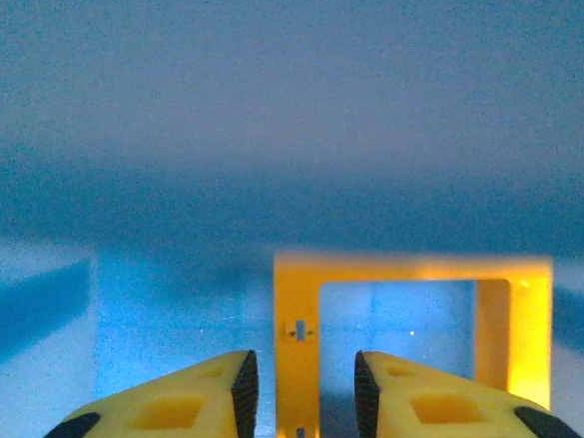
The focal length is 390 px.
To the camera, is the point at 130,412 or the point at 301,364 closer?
the point at 130,412

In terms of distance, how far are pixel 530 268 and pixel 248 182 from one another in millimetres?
79

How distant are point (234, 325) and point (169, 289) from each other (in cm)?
2.2

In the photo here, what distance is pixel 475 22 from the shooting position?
0.122 metres

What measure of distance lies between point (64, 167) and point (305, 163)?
7.2cm

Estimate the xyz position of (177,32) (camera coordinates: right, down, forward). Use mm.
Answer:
(-34, -55, 116)

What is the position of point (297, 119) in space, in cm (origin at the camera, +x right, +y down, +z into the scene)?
(0.2, -3.0, 12.0)

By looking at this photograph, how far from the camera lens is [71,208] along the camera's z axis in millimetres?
116

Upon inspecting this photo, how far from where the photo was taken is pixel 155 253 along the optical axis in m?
0.116

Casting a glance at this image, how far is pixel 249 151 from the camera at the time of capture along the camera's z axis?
0.119 m

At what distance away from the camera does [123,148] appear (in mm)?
116

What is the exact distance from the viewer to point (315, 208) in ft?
0.395

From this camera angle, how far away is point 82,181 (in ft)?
0.380

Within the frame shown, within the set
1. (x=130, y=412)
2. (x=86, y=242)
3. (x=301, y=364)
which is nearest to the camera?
(x=130, y=412)

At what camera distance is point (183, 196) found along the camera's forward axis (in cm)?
11.8

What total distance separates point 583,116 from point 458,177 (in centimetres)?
4.7

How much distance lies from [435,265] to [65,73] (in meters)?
0.116

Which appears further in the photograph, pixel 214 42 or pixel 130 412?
pixel 214 42

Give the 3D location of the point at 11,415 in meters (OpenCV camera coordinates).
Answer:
(-0.085, 0.060, 0.117)

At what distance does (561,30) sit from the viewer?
12.4 cm

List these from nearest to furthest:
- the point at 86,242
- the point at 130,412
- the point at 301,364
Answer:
the point at 130,412, the point at 301,364, the point at 86,242

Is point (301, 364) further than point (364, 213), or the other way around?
point (364, 213)

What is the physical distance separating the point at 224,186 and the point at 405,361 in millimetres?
71
